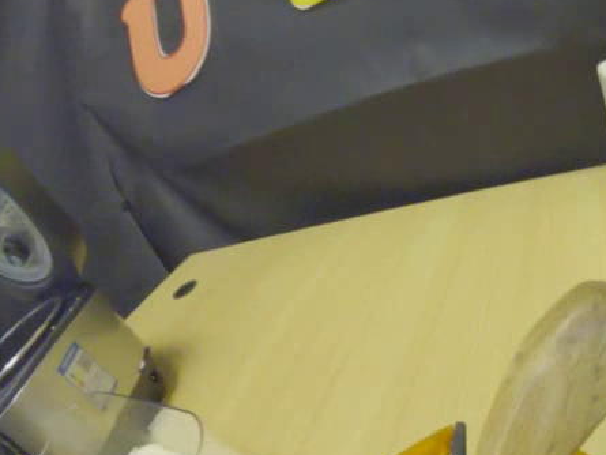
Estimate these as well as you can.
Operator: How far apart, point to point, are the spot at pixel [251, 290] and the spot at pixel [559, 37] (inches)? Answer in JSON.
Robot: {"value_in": 21.2}
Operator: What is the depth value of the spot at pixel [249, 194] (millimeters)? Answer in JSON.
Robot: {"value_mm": 837}
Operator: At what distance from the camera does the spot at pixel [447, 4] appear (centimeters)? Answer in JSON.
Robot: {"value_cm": 44.9}
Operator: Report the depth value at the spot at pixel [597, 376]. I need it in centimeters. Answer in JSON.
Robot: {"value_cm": 6.8}
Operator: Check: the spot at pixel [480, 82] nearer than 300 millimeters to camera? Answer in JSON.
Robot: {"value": false}
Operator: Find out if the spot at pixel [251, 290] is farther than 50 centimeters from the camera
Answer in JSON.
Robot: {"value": true}
